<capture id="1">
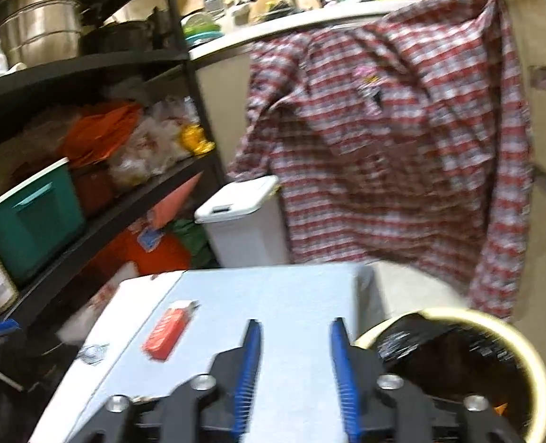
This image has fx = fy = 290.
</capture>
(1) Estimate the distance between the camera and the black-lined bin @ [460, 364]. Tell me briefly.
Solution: 12.6 in, roughly.
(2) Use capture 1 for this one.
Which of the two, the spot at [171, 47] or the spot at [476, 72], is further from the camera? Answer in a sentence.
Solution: The more distant is the spot at [171, 47].
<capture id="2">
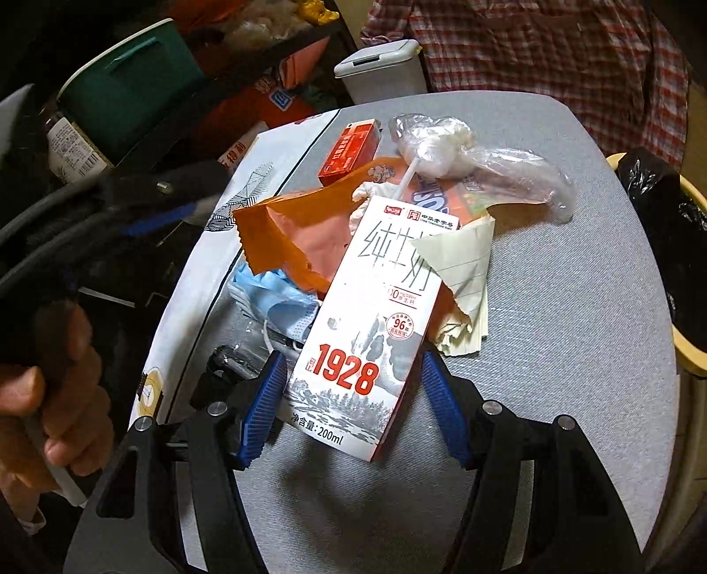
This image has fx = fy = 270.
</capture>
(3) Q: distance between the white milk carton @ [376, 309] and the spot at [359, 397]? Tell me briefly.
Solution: Estimated: 1.5 in.
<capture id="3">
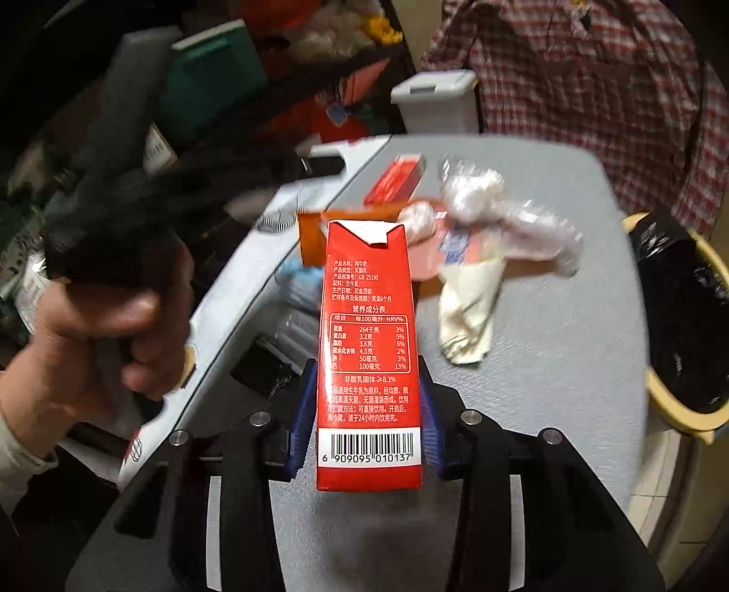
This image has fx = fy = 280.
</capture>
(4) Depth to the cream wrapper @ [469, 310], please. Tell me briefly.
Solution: Close to 6.8 in.
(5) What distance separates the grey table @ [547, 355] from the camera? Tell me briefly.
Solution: 6.4 in or so.
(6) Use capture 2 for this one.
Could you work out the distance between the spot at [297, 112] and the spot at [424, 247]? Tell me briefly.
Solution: Roughly 23.6 in.
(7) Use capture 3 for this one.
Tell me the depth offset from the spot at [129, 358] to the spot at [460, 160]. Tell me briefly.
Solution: Around 9.0 in deeper.
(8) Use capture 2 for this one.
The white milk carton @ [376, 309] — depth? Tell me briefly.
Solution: Roughly 4.5 in from the viewpoint.
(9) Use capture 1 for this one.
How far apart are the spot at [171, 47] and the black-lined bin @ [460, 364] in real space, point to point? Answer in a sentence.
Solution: It's about 43.6 in.
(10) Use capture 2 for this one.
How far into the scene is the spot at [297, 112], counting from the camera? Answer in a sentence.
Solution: That's 21.0 in.
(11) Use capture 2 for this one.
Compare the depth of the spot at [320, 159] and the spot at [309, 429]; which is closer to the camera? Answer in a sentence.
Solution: The spot at [309, 429] sits closer.
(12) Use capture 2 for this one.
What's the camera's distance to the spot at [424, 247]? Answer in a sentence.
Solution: It's 4.6 in away.
